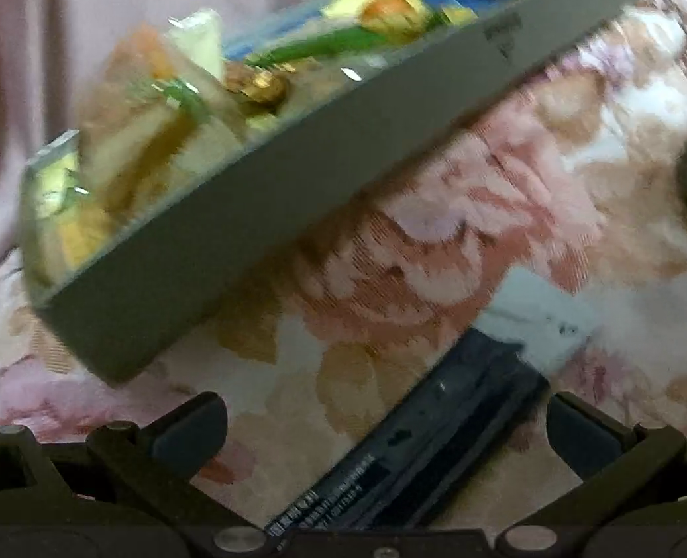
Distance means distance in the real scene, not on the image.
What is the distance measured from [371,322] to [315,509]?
74 millimetres

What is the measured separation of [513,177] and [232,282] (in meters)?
0.140

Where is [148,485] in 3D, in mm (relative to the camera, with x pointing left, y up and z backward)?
(33, -34, -73)

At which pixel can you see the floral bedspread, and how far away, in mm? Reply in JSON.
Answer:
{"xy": [613, 285], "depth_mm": 184}

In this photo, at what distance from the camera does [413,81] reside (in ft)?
0.494

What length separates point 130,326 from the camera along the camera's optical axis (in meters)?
0.125

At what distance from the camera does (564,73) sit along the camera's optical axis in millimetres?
216

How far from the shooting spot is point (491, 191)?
0.209 m

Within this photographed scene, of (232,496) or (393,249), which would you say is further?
(393,249)

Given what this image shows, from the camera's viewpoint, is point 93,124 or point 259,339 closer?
point 93,124

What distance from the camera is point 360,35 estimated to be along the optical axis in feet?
0.629

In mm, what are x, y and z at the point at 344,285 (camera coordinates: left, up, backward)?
(0, -3, -189)

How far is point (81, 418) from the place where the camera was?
0.159m

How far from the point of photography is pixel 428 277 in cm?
19.4

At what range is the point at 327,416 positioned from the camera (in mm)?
175

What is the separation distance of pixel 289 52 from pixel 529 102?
0.114 meters

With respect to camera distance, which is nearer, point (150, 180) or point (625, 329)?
point (150, 180)

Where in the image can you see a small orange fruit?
[387, 10]

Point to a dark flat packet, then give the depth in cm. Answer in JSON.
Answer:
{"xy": [434, 450], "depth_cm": 15.0}

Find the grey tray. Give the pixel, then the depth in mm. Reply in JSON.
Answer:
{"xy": [274, 179], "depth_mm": 134}

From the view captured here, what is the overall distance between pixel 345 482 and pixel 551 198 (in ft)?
0.510
